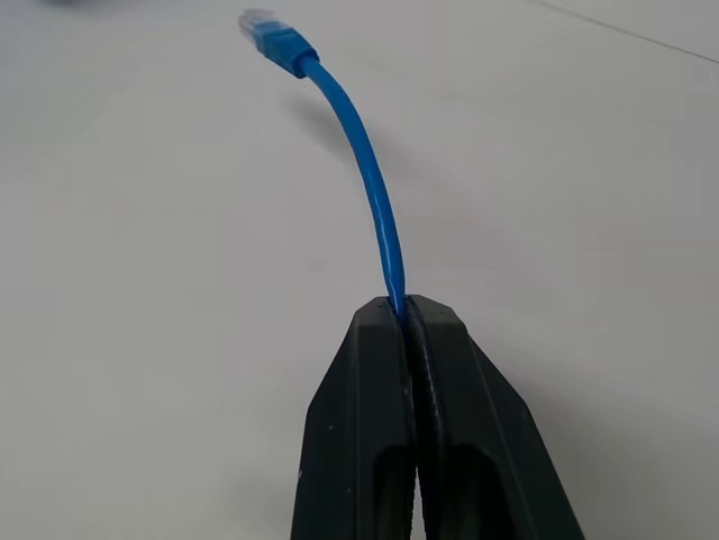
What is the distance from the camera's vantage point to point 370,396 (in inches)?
2.50

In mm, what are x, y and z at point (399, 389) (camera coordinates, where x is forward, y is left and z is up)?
(65, -7, -18)

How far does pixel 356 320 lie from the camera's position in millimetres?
80

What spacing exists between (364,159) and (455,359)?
0.170 feet

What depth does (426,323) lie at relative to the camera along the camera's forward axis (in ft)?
0.253

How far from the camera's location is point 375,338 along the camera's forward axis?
7.4cm

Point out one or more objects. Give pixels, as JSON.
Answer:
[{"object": "blue cable", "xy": [366, 169]}, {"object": "clear plug", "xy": [261, 24]}]

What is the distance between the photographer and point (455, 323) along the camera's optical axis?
7.8 cm

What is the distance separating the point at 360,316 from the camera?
0.267 feet

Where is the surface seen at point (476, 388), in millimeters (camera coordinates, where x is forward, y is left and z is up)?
(65, -18, -18)

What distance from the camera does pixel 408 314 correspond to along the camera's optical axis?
0.086 meters

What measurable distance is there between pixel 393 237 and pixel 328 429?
0.047 metres

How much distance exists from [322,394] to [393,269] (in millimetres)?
35

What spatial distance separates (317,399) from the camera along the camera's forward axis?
0.067 metres
